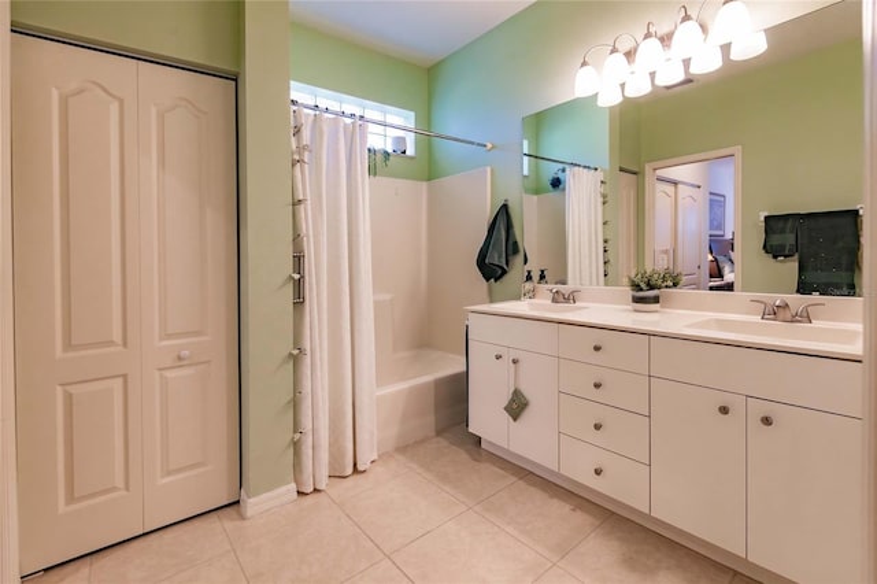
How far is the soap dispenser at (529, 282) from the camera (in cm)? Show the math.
Endpoints: (530, 269), (527, 299)
True span ≈ 20.0 cm
Span in the image = √((530 - 527)² + (299 - 269)²) = 30 px
Focal length ≈ 430 px
Depth = focal length · true span / span in the image = 430 · 20.0 / 30 = 286.7 cm
